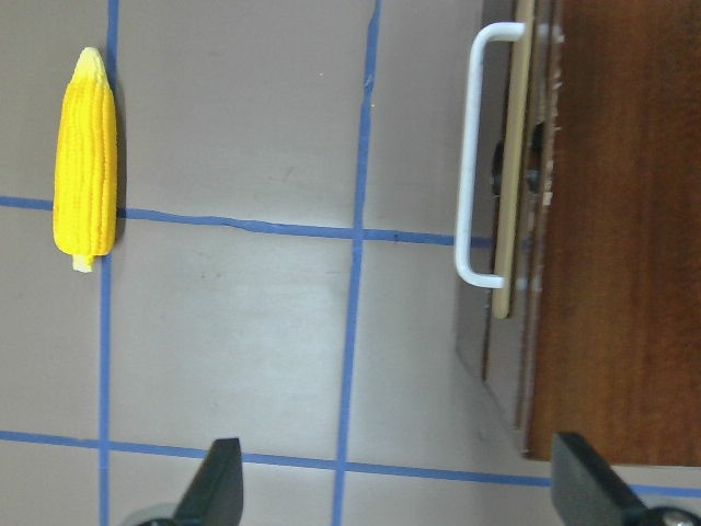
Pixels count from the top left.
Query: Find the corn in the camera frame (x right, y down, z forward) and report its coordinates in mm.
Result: (-234, -102, 445)
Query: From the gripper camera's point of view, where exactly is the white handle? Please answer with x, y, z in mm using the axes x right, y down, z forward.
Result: (92, -144, 314)
